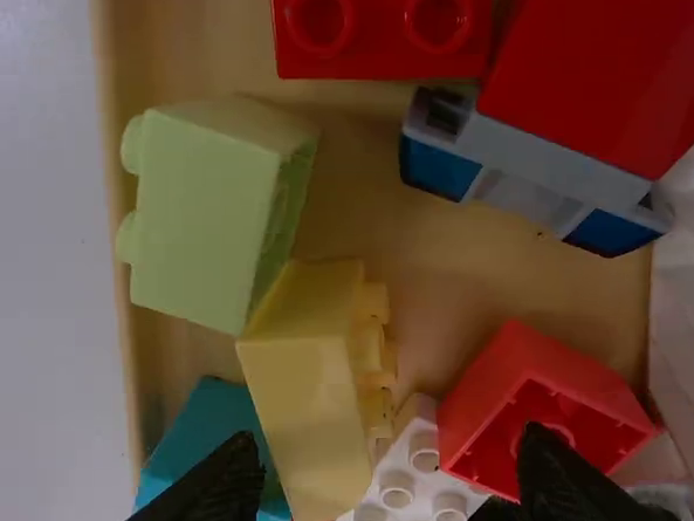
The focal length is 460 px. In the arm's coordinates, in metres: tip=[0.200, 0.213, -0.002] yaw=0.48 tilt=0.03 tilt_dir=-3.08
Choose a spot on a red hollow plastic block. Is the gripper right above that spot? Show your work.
Red hollow plastic block: at (533, 410)
Where the gripper would land: (386, 451)
Offset right in the image ≈ 0.030 m
Offset up in the image ≈ 0.008 m
Image right, in the arm's axes = (cos(yaw), sin(yaw)) = (cos(0.48), sin(0.48)) = (0.887, 0.462)
Image up, in the arm's axes = (-sin(yaw), cos(yaw)) = (-0.462, 0.887)
Move = offset right × image right + offset up × image up = 0.030 × (0.887, 0.462) + 0.008 × (-0.462, 0.887) = (0.023, 0.021) m
Target = tip + move = (0.200, 0.213) + (0.023, 0.021) = (0.223, 0.234) m
Distance to move = √(0.023² + 0.021²) = 0.031 m
Lined up (within 0.02 m)? 0.031 ≥ 0.02, so no
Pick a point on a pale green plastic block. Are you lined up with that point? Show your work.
Pale green plastic block: at (200, 234)
Where the gripper would land: (386, 451)
Offset right in the image ≈ -0.029 m
Offset up in the image ≈ 0.049 m
Image right, in the arm's axes = (cos(yaw), sin(yaw)) = (cos(0.48), sin(0.48)) = (0.887, 0.462)
Image up, in the arm's axes = (-sin(yaw), cos(yaw)) = (-0.462, 0.887)
Move = offset right × image right + offset up × image up = -0.029 × (0.887, 0.462) + 0.049 × (-0.462, 0.887) = (-0.048, 0.030) m
Target = tip + move = (0.200, 0.213) + (-0.048, 0.030) = (0.152, 0.243) m
Distance to move = √((-0.048)² + 0.030²) = 0.057 m
Lined up (within 0.02 m)? 0.057 ≥ 0.02, so no
